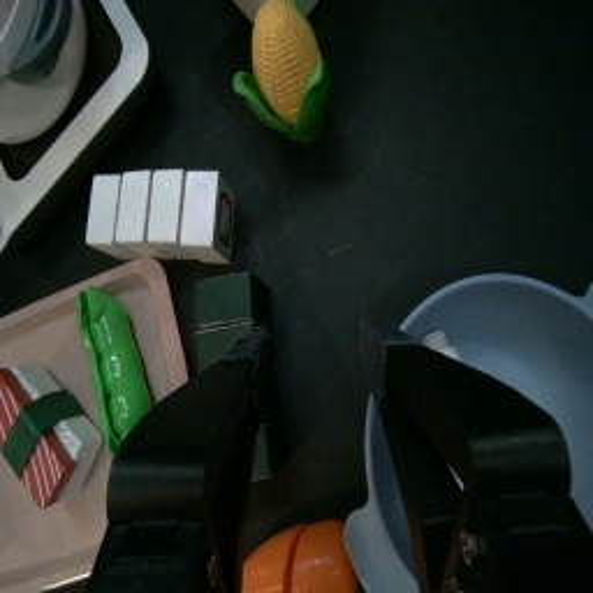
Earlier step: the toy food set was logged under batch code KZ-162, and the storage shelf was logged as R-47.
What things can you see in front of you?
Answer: I can see a toy corn cob, a row of white blocks, dark green blocks, a pink tray holding a green pod and a toy sushi piece, a blue bowl, an orange toy piece, and part of a white-framed object.
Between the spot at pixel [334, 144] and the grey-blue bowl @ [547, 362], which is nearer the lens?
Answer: The grey-blue bowl @ [547, 362]
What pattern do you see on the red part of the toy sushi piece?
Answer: The red part has thin white diagonal stripes.
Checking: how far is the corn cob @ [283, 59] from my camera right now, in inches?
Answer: 7.4 in
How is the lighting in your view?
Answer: Dim, with dark shadows.
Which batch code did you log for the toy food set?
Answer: The toy food set was logged under batch code KZ-162.
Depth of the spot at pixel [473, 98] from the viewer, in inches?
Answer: 8.5 in
